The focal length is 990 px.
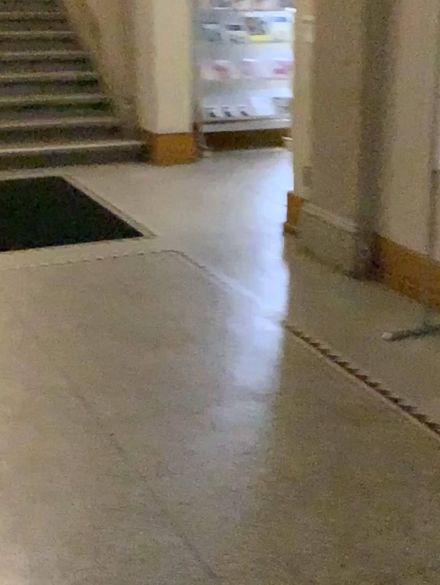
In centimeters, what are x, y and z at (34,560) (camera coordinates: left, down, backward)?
(49, 71, -267)

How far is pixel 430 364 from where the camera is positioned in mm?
3948

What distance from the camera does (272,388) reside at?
374 centimetres

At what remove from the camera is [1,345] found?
164 inches

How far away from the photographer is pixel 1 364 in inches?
157

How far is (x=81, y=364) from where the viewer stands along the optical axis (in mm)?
3972

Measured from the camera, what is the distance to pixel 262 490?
9.89 feet

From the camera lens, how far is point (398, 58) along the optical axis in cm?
464

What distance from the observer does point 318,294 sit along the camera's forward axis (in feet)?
15.6

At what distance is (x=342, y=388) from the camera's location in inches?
147
